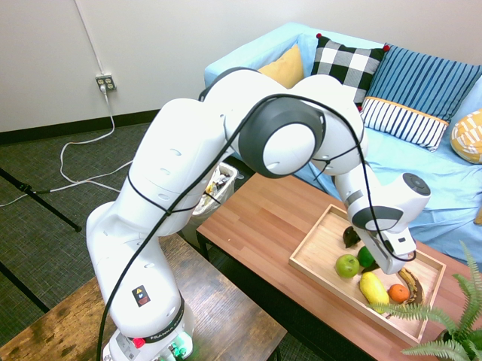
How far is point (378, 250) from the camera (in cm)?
78.0
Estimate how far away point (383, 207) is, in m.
0.641
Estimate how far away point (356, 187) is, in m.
0.682
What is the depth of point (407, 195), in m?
0.640
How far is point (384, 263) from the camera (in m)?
0.765
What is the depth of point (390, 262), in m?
0.736
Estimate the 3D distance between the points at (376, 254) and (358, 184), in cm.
23.2
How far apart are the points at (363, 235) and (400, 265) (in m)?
0.124
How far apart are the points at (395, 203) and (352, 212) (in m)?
0.089
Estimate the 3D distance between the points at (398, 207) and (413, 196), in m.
0.037
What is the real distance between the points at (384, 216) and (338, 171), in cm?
21.0
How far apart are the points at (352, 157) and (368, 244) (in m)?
0.424
